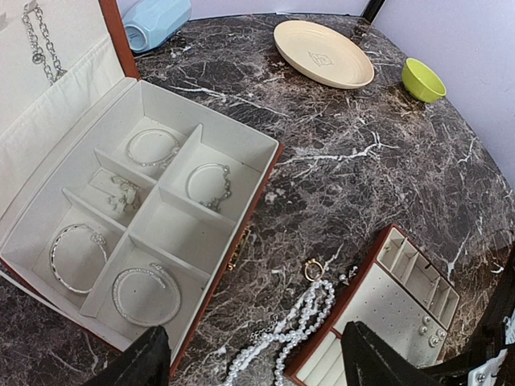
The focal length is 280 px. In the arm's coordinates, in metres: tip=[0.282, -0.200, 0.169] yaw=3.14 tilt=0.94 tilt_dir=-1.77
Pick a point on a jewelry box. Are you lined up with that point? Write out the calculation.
Jewelry box: pixel (131, 188)
Going straight down, the gripper lands at: (212, 335)
Error right in the image ≈ -0.090 m
Error up in the image ≈ 0.135 m
Image right, in the arm's axes = (cos(yaw), sin(yaw)) = (cos(3.14), sin(3.14)) = (-1.000, 0.002)
Image up, in the arm's axes = (-sin(yaw), cos(yaw)) = (-0.002, -1.000)
Move = error right * image right + error up * image up = -0.090 * (-1.000, 0.002) + 0.135 * (-0.002, -1.000) = (0.090, -0.135) m
Goal = tip + move = (0.282, -0.200) + (0.090, -0.135) = (0.372, -0.335) m
Distance to move = sqrt(0.090^2 + (-0.135)^2) = 0.162 m
Lined up (within 0.02 m)? 0.162 >= 0.02, so no
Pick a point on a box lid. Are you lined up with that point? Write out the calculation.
Box lid: pixel (40, 112)
Going straight down, the gripper lands at: (212, 335)
Error right in the image ≈ -0.171 m
Error up in the image ≈ 0.153 m
Image right, in the arm's axes = (cos(yaw), sin(yaw)) = (cos(3.14), sin(3.14)) = (-1.000, 0.002)
Image up, in the arm's axes = (-sin(yaw), cos(yaw)) = (-0.002, -1.000)
Move = error right * image right + error up * image up = -0.171 * (-1.000, 0.002) + 0.153 * (-0.002, -1.000) = (0.171, -0.153) m
Goal = tip + move = (0.282, -0.200) + (0.171, -0.153) = (0.453, -0.353) m
Distance to move = sqrt(0.171^2 + (-0.153)^2) = 0.229 m
Lined up (within 0.02 m)? 0.229 >= 0.02, so no
